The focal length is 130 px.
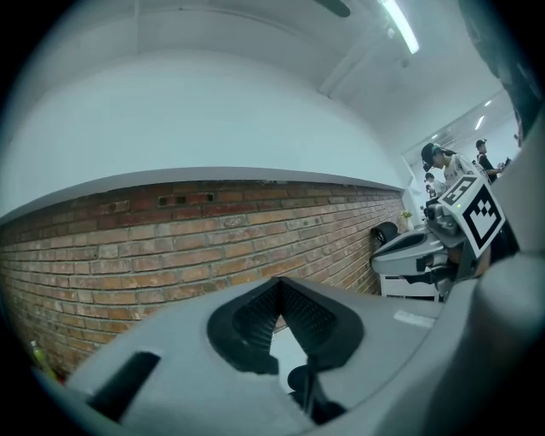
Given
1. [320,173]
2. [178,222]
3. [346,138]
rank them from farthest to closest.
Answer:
[346,138] → [320,173] → [178,222]

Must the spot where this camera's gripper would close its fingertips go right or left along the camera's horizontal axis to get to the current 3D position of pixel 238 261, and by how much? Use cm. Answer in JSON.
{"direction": "left", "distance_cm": 15.5}

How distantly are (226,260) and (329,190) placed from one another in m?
0.75

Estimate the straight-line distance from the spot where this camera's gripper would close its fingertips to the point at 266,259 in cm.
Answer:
44.1

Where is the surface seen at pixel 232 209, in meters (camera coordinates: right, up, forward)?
(-0.183, 0.026, 0.526)

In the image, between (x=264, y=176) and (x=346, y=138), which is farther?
(x=346, y=138)

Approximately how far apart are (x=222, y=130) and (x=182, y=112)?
21.0 centimetres

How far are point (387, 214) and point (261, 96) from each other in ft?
5.65

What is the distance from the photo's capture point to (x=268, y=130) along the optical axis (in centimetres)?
55.1

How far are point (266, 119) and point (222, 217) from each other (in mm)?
535

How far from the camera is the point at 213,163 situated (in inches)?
15.57

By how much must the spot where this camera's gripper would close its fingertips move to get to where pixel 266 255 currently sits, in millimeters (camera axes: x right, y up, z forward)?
(-51, -117, 423)

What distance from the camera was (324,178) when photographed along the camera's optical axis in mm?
705

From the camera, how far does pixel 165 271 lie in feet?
1.16

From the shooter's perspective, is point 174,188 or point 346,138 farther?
point 346,138

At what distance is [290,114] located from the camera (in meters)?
0.69

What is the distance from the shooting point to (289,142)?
0.59 metres

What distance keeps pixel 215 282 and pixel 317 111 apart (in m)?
1.34

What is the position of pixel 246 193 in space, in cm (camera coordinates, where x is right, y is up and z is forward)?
(-13.5, 10.3, 57.3)

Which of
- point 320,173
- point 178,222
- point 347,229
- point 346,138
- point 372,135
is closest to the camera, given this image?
point 178,222

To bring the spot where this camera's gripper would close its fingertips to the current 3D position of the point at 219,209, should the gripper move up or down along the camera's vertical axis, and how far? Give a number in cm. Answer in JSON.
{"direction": "up", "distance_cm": 7.9}

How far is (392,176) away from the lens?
140.0 cm

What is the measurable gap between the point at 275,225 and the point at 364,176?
0.85 m

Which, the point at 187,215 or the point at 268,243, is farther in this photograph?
the point at 268,243

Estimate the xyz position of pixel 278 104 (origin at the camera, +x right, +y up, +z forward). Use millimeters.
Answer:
(12, 718, 670)

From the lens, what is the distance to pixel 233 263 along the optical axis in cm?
46.9

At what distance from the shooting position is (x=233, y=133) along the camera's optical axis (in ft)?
1.52
